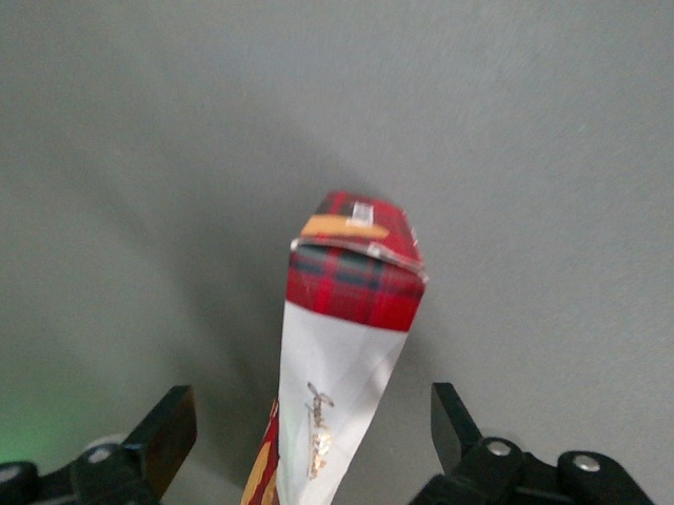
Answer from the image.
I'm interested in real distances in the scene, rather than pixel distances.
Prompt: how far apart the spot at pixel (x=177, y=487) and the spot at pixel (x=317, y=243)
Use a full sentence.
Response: Taking depth into account, the spot at pixel (x=177, y=487) and the spot at pixel (x=317, y=243) are 24.7 centimeters apart.

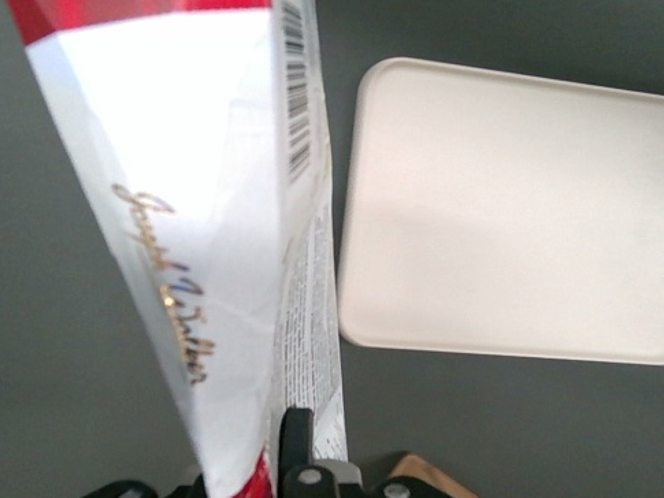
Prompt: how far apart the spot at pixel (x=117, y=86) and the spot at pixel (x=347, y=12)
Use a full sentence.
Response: Taking depth into account, the spot at pixel (x=117, y=86) and the spot at pixel (x=347, y=12) are 43.7 centimeters apart.

